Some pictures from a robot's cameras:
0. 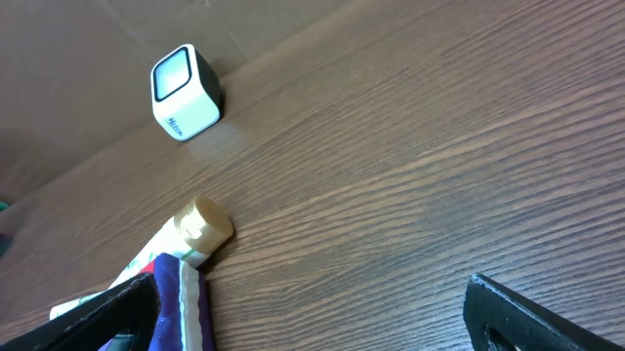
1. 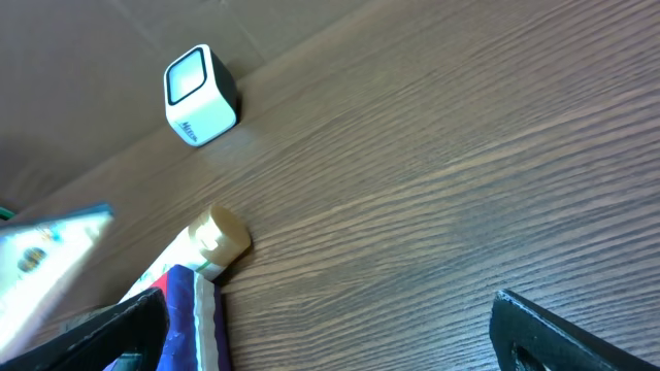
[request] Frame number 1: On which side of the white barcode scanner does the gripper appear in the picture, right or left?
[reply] right
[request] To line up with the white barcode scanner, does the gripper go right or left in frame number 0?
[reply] left
